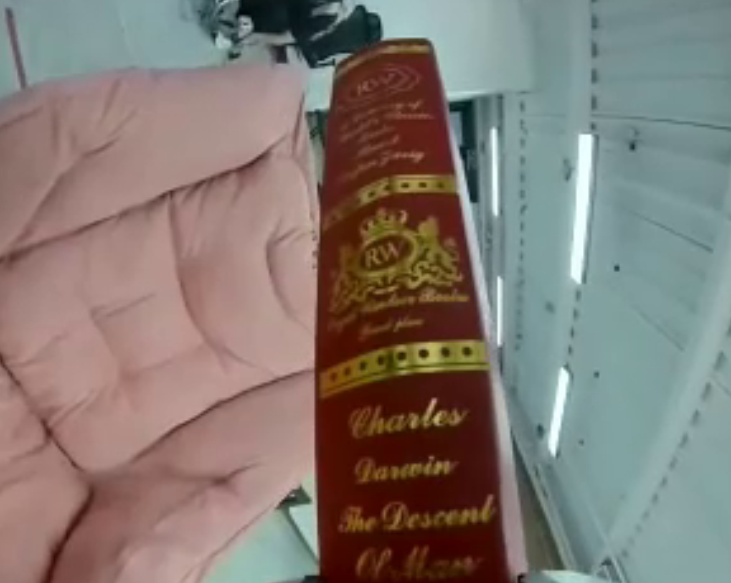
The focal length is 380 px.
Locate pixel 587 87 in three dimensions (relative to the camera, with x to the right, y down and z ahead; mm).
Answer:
(1851, -1914, 3028)

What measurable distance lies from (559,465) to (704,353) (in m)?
2.81

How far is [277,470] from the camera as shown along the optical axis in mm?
586

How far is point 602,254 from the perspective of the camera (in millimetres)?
3115

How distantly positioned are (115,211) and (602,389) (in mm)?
3831

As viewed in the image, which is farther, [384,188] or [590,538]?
[590,538]

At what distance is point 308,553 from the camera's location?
228.7cm

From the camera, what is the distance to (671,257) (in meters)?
2.20

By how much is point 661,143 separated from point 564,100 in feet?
4.90

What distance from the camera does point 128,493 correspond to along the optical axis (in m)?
0.48

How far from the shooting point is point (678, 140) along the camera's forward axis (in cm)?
203.2

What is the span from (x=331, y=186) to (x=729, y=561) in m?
3.03

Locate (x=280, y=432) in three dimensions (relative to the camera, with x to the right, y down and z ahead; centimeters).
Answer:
(-14.9, 23.2, 62.0)

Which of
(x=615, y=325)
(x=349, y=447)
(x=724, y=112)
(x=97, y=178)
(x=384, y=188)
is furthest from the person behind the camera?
(x=615, y=325)

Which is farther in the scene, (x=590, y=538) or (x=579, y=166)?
(x=590, y=538)

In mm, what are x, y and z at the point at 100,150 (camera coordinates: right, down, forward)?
(-293, -168, 403)

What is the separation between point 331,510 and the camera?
95mm

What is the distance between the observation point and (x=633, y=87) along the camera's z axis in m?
2.45

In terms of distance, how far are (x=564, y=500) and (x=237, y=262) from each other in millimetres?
4689

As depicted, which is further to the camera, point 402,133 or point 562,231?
point 562,231

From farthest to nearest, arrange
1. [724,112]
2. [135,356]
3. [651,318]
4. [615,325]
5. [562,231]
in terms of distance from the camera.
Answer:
[562,231], [615,325], [651,318], [724,112], [135,356]

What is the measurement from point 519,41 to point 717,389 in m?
3.98

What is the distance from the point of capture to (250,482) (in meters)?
0.55
